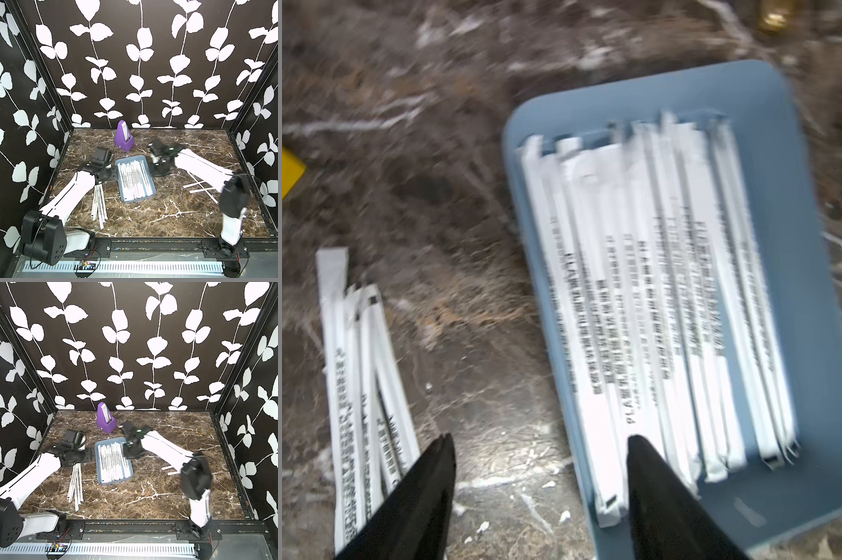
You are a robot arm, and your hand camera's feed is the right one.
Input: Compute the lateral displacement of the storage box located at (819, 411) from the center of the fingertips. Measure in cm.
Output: 20.1 cm right
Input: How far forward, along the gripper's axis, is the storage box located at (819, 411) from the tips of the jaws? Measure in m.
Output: 0.092 m
